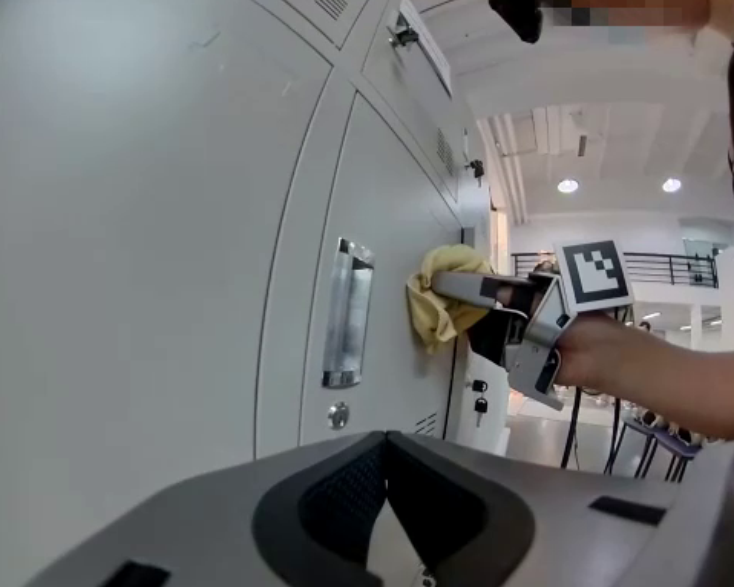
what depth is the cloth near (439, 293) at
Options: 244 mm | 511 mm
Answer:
244 mm
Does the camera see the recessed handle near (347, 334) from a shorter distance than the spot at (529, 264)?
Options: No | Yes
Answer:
Yes
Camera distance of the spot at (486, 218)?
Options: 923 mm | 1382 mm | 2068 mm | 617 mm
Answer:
617 mm
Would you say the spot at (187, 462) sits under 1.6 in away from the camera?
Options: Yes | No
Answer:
No
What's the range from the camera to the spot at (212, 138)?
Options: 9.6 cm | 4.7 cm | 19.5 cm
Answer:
9.6 cm
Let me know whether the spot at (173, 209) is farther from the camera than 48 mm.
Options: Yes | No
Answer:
Yes
